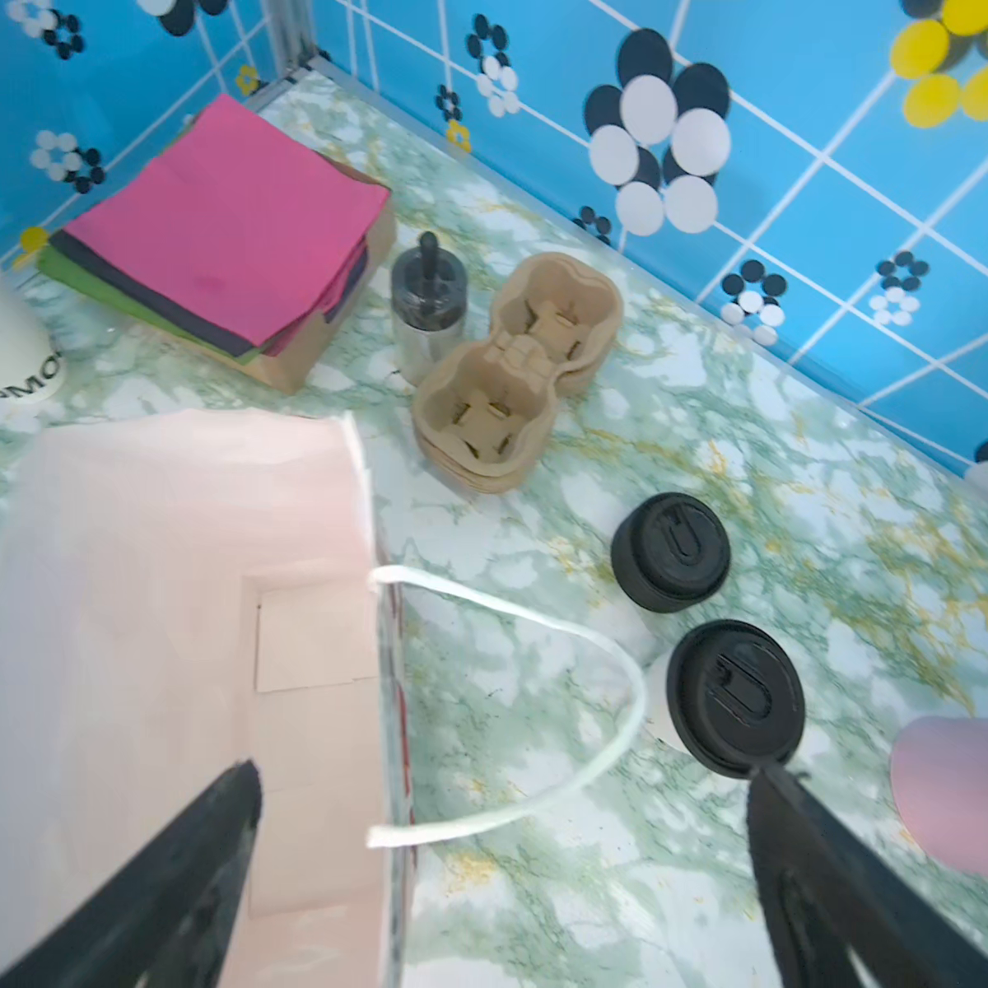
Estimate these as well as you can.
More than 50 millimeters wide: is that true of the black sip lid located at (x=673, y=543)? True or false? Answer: true
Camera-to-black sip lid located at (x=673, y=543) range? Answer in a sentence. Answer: From the lens, the black sip lid located at (x=673, y=543) is about 442 millimeters away.
